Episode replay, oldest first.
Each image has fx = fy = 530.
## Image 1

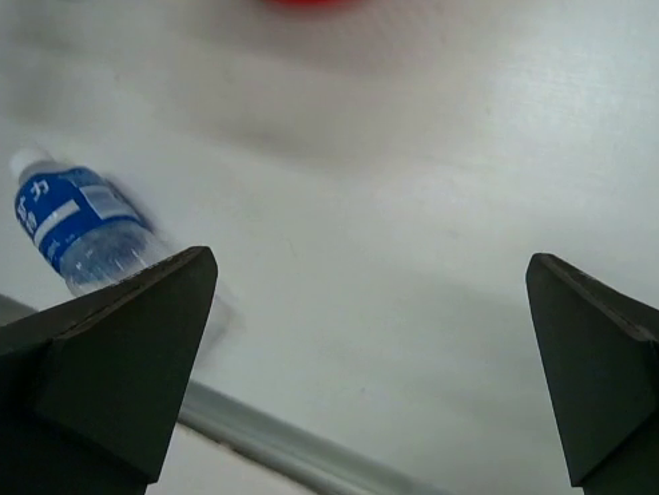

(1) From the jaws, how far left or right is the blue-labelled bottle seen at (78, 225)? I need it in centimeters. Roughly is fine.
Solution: 21 centimetres left
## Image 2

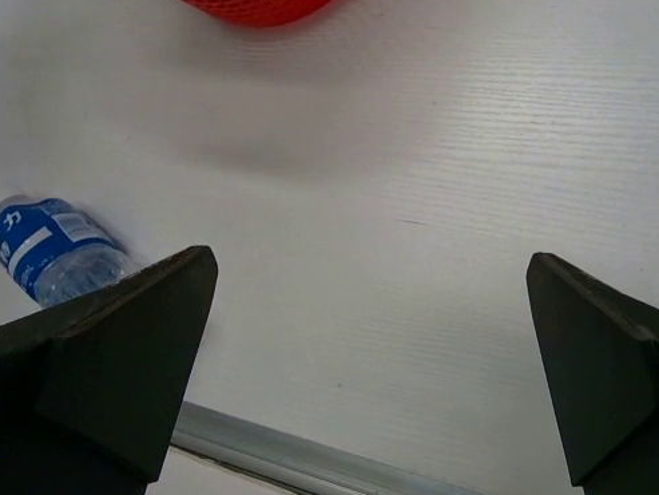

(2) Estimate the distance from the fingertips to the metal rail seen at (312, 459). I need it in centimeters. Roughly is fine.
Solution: about 25 centimetres
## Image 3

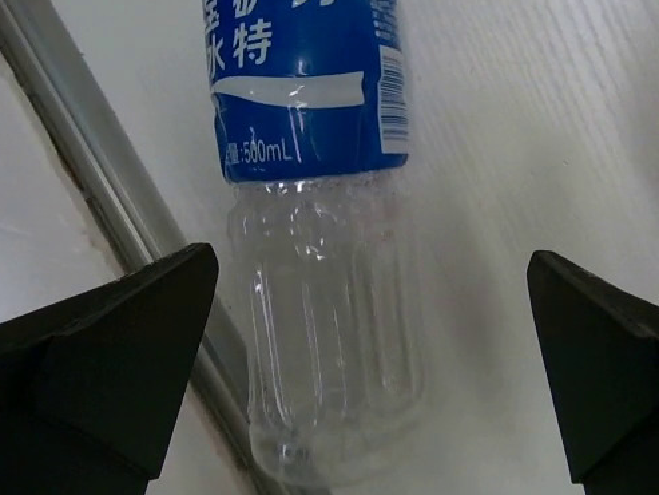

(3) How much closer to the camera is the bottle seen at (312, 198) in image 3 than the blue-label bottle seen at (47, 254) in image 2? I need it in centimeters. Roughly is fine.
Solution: 20 centimetres
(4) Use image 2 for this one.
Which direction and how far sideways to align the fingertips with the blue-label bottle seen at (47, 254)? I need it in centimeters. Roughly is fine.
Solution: 23 centimetres left
